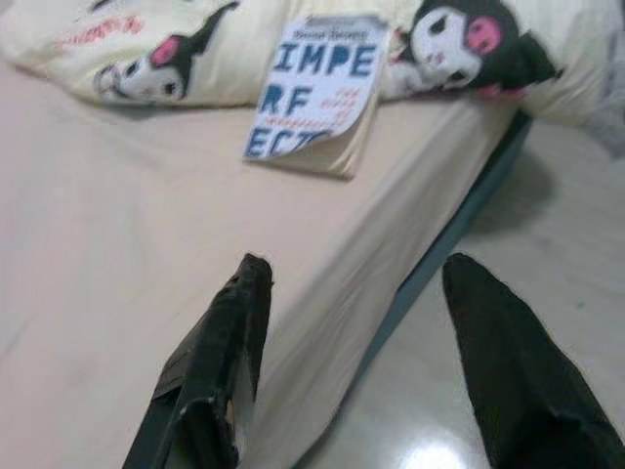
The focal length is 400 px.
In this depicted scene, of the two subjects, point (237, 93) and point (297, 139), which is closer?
point (297, 139)

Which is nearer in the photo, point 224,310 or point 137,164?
point 224,310

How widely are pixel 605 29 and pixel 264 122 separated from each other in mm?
445

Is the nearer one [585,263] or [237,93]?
[237,93]

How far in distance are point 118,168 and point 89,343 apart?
0.24 metres

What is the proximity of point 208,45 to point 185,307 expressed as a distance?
34.1 cm

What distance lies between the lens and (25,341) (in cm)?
42.4

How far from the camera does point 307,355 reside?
16.65 inches

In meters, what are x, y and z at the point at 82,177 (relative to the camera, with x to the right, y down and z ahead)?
(-0.320, -0.078, 0.549)

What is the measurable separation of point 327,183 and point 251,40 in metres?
0.23

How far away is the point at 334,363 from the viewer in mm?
483

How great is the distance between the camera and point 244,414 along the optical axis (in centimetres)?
7.8

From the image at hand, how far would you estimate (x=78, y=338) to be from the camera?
41.8 cm

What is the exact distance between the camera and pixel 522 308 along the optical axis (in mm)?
81

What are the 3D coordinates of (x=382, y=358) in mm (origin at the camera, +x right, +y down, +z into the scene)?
(134, 249, 804)

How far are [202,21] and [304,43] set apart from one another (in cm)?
22.8

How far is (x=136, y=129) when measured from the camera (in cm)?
58.2

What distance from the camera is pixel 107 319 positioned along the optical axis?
0.43 m

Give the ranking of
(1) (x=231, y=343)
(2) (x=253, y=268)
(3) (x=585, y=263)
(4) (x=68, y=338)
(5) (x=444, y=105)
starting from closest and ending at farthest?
(1) (x=231, y=343) → (2) (x=253, y=268) → (4) (x=68, y=338) → (5) (x=444, y=105) → (3) (x=585, y=263)

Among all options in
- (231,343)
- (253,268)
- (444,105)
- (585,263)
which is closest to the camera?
(231,343)

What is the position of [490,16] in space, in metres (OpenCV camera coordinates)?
(0.206, -0.257, 0.470)

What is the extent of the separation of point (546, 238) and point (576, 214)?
10.1 cm

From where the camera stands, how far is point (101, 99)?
23.66 inches
